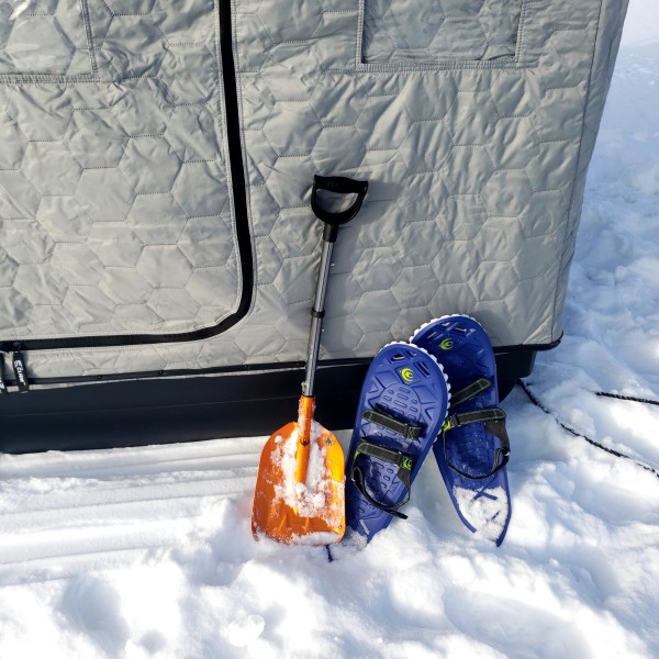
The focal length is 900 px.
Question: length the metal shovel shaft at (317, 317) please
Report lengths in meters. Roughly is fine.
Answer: 0.4 metres.

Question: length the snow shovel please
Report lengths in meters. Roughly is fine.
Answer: 0.9 metres.

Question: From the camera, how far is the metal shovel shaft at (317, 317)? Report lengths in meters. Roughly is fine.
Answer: 2.0 metres.

